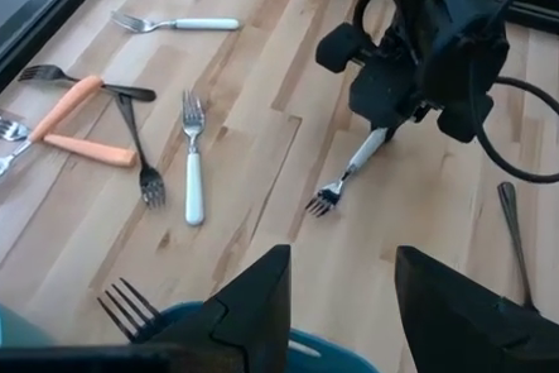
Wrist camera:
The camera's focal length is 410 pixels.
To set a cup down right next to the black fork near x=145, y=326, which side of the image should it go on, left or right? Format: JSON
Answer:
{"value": "left"}
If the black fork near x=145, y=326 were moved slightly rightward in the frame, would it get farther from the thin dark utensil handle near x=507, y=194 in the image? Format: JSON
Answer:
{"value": "no"}
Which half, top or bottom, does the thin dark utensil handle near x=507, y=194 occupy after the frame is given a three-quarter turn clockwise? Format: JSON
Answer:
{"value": "top"}
